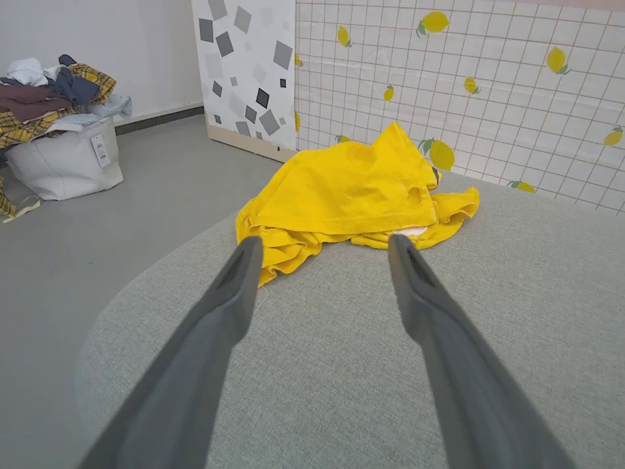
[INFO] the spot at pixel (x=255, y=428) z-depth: 20.9 cm
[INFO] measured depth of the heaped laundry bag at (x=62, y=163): 101.5 cm
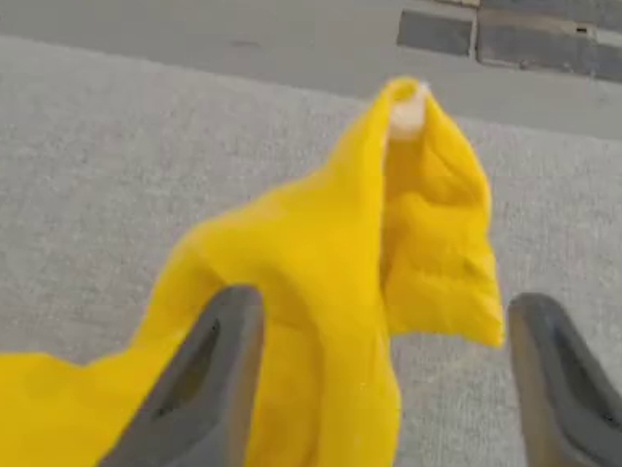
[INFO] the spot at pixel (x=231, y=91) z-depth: 28.1 cm
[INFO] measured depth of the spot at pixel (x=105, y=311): 22.0 cm
